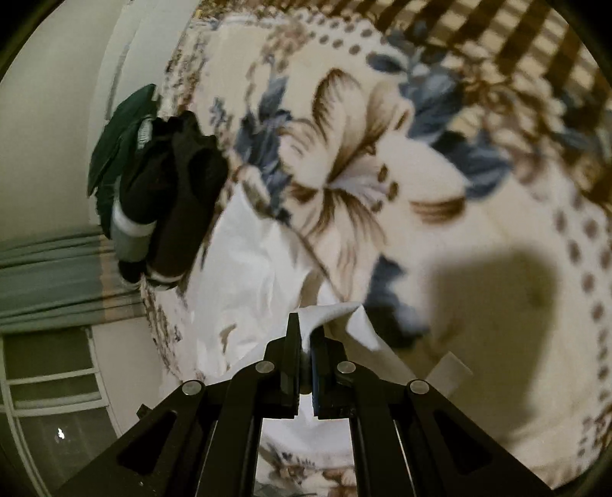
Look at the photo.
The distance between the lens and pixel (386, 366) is 123 mm.
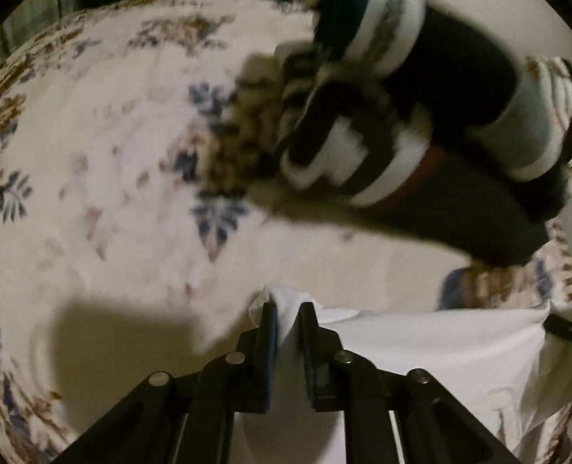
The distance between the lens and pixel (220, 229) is 143 mm.
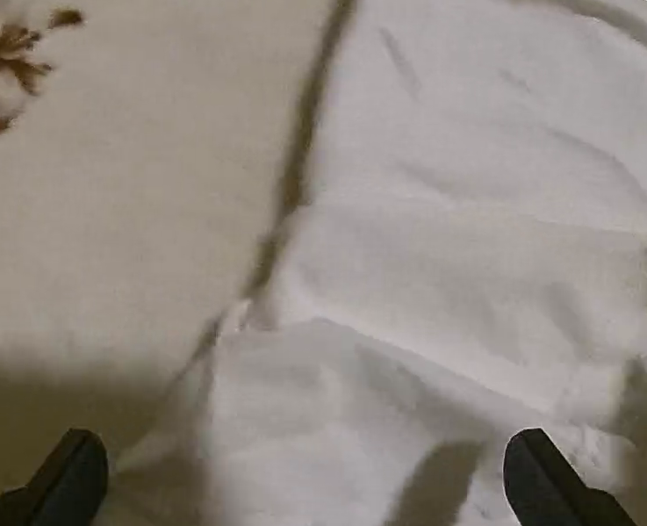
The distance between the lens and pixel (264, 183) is 154 mm.
